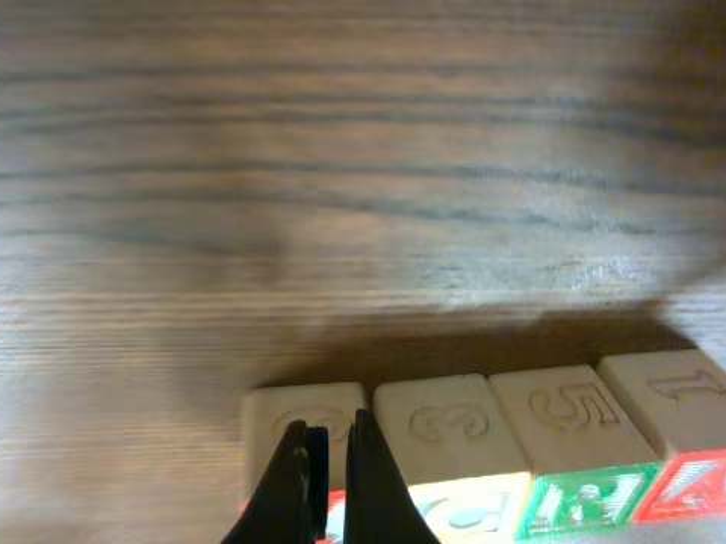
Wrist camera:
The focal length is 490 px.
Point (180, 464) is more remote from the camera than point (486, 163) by four centimetres.
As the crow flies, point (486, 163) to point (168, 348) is eight centimetres.
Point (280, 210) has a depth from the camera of ten centimetres.
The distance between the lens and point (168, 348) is eleven centimetres.
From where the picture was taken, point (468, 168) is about ten centimetres away.
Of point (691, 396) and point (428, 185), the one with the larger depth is point (691, 396).
